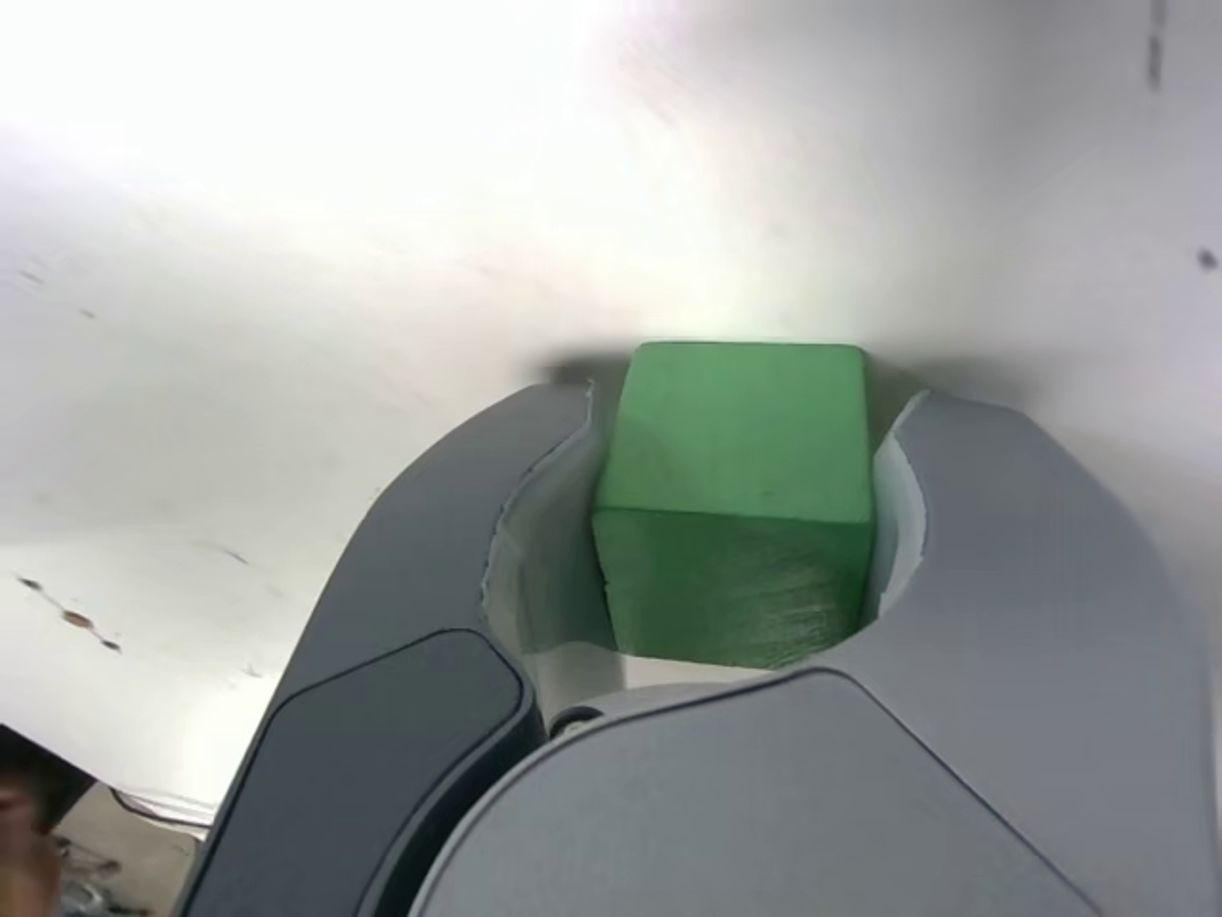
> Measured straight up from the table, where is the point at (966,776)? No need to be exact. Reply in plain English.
Its height is 8 centimeters.
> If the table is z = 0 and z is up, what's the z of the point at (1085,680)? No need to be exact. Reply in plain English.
Its height is 7 centimeters.
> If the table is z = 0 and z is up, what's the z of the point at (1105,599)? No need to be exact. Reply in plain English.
Its height is 6 centimeters.
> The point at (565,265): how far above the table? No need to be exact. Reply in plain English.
Its height is 0 centimeters.
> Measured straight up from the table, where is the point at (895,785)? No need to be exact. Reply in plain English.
Its height is 8 centimeters.
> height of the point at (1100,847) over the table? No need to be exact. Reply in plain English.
It's 9 centimeters up.
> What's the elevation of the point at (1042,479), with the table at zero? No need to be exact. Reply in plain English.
It's 4 centimeters up.
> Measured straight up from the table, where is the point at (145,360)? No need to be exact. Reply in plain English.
Its height is 0 centimeters.
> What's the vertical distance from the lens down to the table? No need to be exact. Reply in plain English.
It's 11 centimeters up.
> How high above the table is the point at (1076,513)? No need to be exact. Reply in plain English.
It's 5 centimeters up.
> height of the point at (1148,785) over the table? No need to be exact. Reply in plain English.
It's 8 centimeters up.
